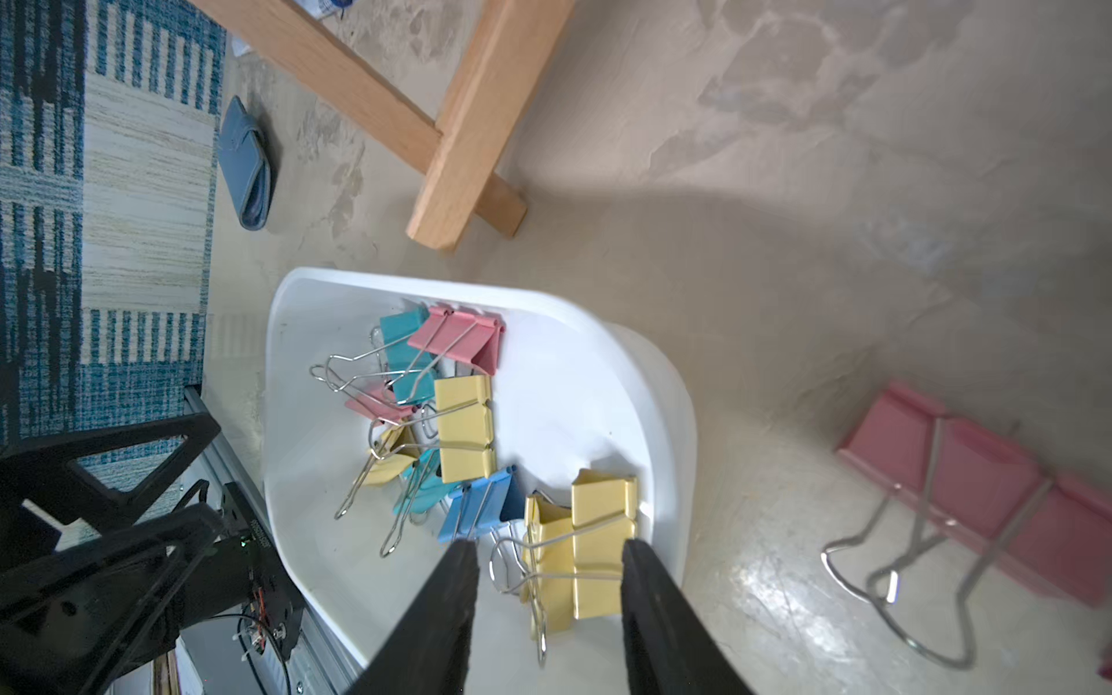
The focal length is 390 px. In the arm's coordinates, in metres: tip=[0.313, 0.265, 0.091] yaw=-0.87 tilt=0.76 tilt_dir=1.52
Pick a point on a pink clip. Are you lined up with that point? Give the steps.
Pink clip: pixel (457, 334)
Where the gripper would land if lowered straight down: (663, 481)
Error right in the image ≈ -0.094 m
Error up in the image ≈ 0.057 m
Image right, in the arm's axes = (cos(yaw), sin(yaw)) = (cos(-0.87), sin(-0.87)) = (0.645, -0.764)
Image up, in the arm's axes = (-sin(yaw), cos(yaw)) = (0.764, 0.645)
Move = error right × image right + error up × image up = -0.094 × (0.645, -0.764) + 0.057 × (0.764, 0.645) = (-0.017, 0.109) m
Goal = tip + move = (0.313, 0.265) + (-0.017, 0.109) = (0.296, 0.374) m
Length of the move = √((-0.017)² + 0.109²) = 0.110 m
Lined up (within 0.02 m)? 0.110 ≥ 0.02, so no
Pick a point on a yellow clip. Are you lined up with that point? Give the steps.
Yellow clip: pixel (469, 425)
Where the gripper would land if lowered straight down: (663, 481)
Error right in the image ≈ -0.096 m
Error up in the image ≈ 0.014 m
Image right, in the arm's axes = (cos(yaw), sin(yaw)) = (cos(-0.87), sin(-0.87)) = (0.645, -0.764)
Image up, in the arm's axes = (-sin(yaw), cos(yaw)) = (0.764, 0.645)
Move = error right × image right + error up × image up = -0.096 × (0.645, -0.764) + 0.014 × (0.764, 0.645) = (-0.051, 0.082) m
Goal = tip + move = (0.313, 0.265) + (-0.051, 0.082) = (0.262, 0.347) m
Length of the move = √((-0.051)² + 0.082²) = 0.097 m
Lined up (within 0.02 m)? 0.097 ≥ 0.02, so no
